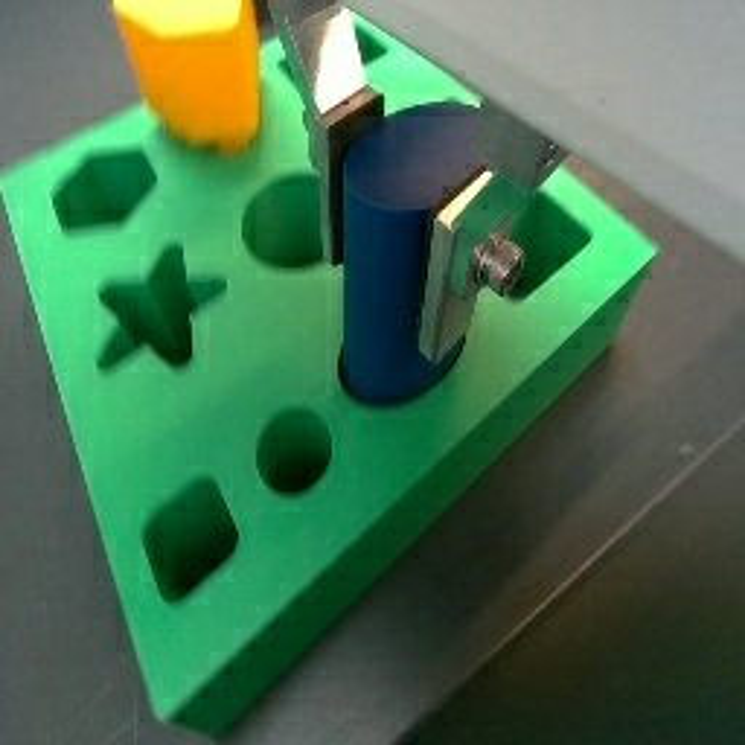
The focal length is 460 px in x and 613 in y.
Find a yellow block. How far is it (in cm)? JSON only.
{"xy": [190, 71], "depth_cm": 20.3}
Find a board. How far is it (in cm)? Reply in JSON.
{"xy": [554, 339], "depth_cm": 18.0}
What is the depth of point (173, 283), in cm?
21.8
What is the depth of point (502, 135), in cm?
9.3
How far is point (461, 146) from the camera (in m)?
0.136
